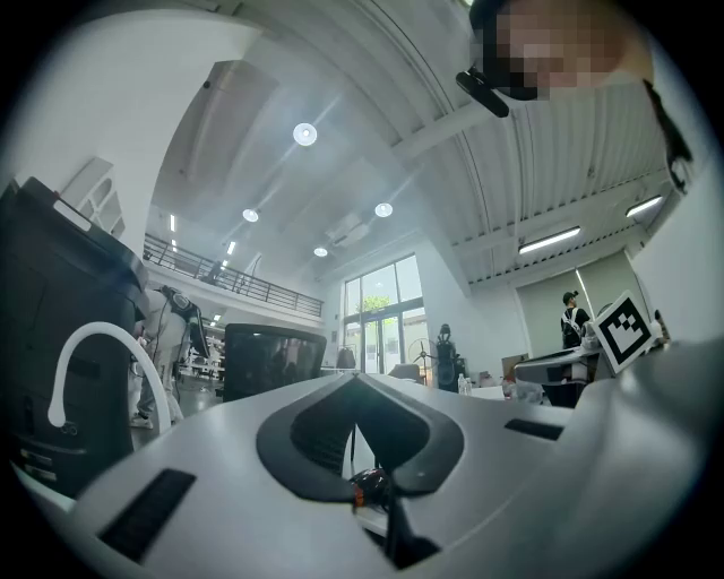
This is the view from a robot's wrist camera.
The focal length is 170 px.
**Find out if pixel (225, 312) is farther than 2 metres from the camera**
Yes.

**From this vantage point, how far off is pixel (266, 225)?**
Maybe 5.22 metres.

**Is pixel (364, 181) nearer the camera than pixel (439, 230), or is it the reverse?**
Pixel (439, 230) is in front.

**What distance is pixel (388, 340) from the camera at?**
5.54 metres or so.

